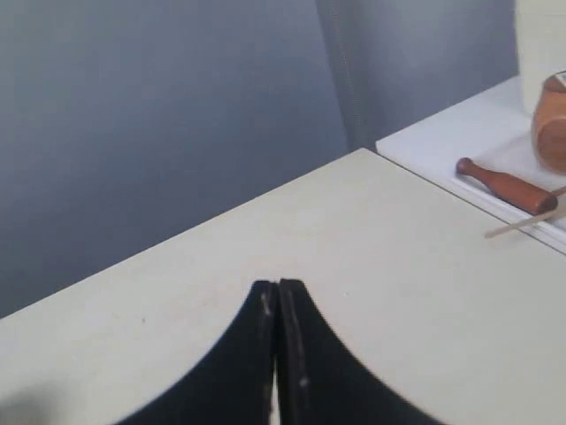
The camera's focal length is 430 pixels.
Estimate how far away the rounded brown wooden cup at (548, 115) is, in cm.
51.6
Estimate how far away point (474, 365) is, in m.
0.380
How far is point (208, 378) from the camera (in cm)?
7.1
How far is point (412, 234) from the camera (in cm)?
54.9
